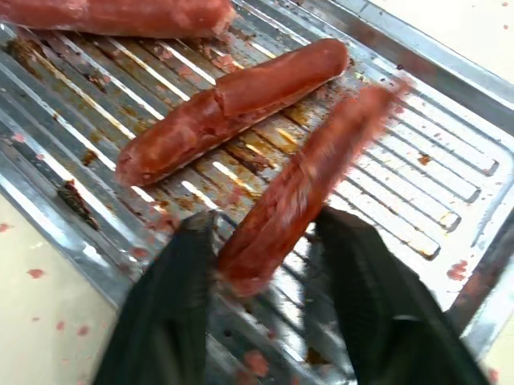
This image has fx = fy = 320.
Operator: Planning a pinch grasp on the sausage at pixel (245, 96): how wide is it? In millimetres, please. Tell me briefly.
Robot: Around 17 mm across.
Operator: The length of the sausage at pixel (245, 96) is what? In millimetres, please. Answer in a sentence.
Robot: It's 94 mm long.
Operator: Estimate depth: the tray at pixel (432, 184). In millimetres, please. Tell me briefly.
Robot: Close to 118 mm.
